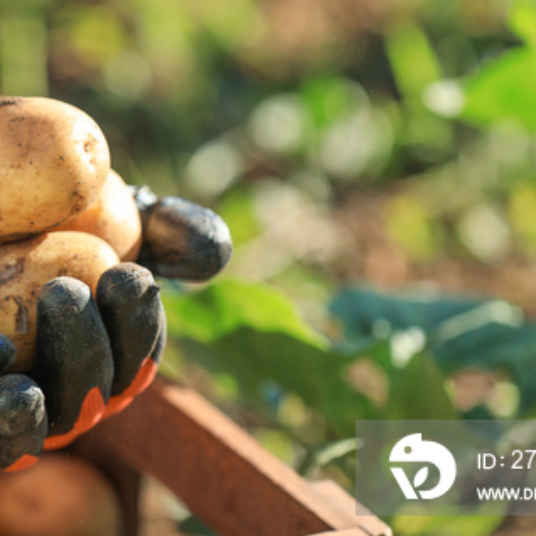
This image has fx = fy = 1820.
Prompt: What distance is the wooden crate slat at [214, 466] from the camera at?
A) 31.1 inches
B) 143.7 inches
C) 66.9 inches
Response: A

